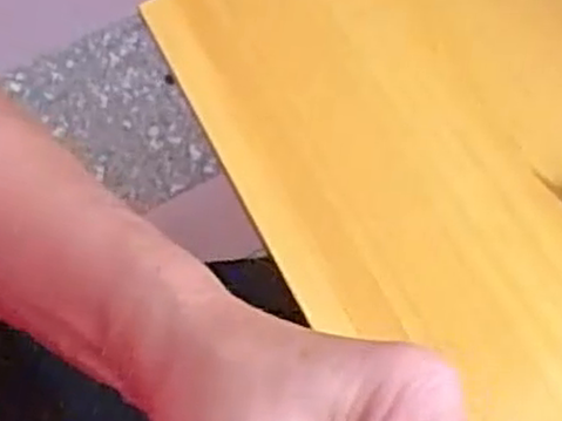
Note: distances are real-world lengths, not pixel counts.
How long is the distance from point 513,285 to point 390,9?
134 millimetres

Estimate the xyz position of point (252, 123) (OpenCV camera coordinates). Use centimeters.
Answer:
(-1.1, -3.6, 35.7)

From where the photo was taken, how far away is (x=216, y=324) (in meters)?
0.23

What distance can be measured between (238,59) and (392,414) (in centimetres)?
20.6

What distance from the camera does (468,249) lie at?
1.048ft

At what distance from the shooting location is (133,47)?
39.66 inches

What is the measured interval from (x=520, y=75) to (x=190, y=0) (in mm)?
148

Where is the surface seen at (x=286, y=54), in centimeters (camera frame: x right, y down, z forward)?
(0.3, -6.7, 36.7)

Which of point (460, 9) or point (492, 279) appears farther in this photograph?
point (460, 9)

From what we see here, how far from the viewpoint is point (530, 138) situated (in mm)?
338

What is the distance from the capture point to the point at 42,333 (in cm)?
26.9

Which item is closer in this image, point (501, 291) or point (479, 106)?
point (501, 291)

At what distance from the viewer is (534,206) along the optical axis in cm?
32.5

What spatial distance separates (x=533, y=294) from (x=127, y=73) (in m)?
0.77

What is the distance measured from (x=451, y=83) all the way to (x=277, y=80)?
7.2 cm

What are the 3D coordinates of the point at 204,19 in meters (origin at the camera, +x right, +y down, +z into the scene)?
(-0.034, -0.085, 0.381)

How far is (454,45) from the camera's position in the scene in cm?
35.9

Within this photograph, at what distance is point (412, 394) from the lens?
0.667 feet

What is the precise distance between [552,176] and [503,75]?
5.0 cm

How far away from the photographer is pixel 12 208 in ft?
0.91
